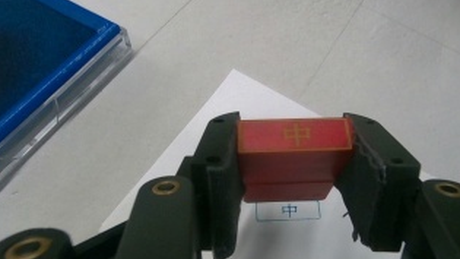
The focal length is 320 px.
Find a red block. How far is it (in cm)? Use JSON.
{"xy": [295, 151], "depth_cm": 8.3}
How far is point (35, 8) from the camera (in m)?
0.162
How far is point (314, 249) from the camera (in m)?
0.141
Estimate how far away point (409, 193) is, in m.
0.080
